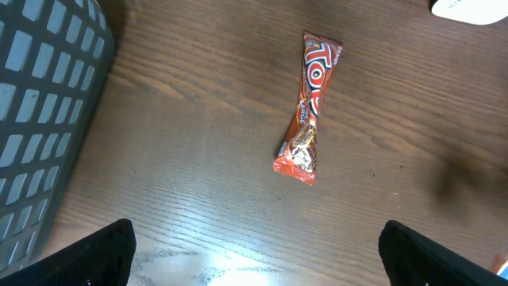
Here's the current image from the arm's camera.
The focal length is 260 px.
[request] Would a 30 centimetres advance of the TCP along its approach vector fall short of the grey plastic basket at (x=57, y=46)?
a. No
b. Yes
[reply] a
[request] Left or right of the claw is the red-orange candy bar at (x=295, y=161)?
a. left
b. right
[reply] b
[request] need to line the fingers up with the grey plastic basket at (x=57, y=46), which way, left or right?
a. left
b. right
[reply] a
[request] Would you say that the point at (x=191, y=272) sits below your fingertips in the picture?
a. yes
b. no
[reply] a
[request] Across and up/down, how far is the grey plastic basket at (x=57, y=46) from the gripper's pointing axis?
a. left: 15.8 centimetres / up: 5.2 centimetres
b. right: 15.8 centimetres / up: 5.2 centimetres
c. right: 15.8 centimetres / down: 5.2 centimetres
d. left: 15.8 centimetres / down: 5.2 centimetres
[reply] a
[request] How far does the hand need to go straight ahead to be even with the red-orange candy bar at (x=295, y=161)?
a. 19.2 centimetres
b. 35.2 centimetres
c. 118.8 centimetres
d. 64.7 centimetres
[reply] a
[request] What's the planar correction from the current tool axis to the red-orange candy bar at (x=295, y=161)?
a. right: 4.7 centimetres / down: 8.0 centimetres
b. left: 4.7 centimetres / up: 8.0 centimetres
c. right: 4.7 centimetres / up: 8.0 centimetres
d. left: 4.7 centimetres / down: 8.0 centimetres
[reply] a
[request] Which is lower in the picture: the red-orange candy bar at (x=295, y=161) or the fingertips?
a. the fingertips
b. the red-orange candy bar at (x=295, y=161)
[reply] a
